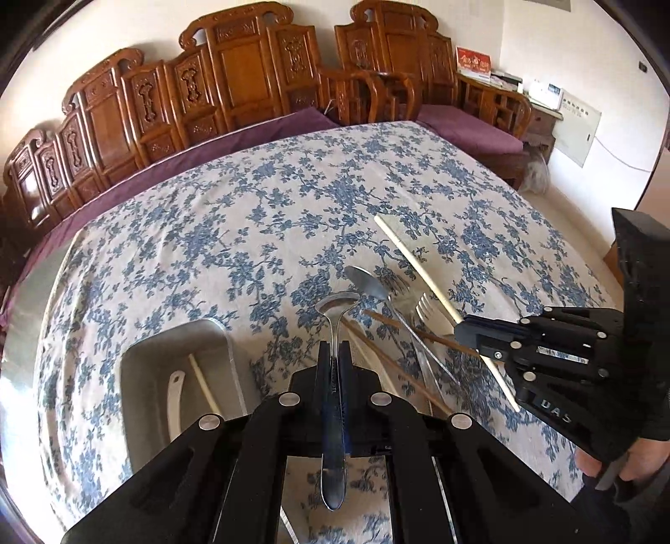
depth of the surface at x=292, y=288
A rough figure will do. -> 28 centimetres
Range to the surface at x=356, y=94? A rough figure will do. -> 69 centimetres
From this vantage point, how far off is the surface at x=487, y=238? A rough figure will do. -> 31 centimetres
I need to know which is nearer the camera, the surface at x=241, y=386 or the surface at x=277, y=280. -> the surface at x=241, y=386
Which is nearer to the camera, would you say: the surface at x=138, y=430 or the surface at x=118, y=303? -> the surface at x=138, y=430
